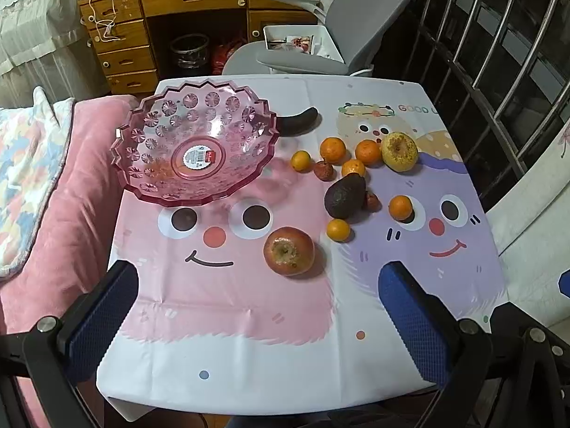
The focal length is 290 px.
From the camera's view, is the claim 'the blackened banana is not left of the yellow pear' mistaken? yes
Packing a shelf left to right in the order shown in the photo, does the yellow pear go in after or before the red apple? after
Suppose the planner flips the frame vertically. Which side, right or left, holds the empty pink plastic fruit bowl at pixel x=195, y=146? left
